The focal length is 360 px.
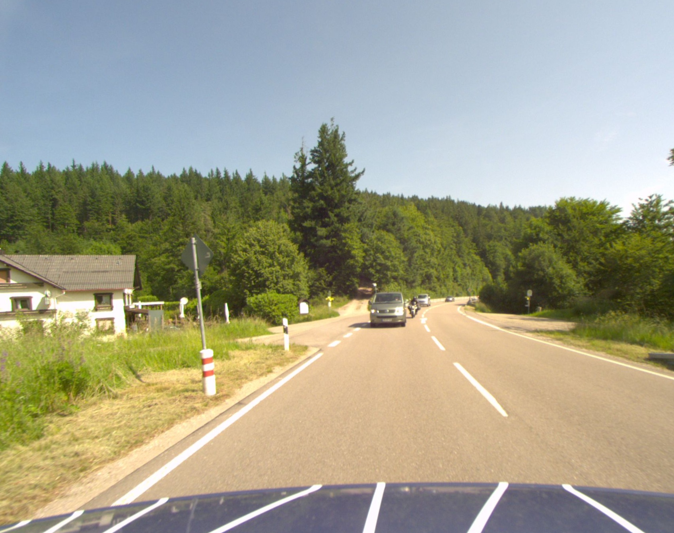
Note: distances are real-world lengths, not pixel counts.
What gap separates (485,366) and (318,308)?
37023 millimetres

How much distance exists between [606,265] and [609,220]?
965cm

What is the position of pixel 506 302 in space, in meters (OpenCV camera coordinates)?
(29.38, 6.01, 58.75)

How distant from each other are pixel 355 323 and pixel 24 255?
3794 centimetres

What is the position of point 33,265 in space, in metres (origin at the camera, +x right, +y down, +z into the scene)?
(-30.26, 0.20, 41.18)

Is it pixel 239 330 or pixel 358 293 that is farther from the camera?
pixel 358 293

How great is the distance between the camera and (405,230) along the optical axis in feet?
247

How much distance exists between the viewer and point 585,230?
43470 millimetres

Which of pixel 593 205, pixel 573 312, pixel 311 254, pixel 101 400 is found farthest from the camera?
pixel 311 254

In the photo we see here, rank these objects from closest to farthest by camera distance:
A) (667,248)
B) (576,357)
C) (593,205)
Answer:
1. (576,357)
2. (667,248)
3. (593,205)

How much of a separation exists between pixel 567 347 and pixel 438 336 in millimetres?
4973

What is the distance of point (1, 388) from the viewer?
576cm

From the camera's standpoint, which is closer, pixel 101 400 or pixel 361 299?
pixel 101 400

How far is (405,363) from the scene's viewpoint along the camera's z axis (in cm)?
888

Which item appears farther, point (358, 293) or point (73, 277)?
point (358, 293)

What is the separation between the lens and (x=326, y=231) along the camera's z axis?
58.4 metres

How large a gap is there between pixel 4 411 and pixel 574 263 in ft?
171

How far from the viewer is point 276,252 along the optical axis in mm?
44997

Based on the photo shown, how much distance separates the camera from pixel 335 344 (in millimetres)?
13294

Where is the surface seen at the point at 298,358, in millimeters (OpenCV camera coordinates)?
(-1061, 2677, 10544)

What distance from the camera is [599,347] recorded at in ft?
31.0

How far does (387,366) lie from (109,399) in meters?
5.53

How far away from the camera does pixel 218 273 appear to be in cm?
6674
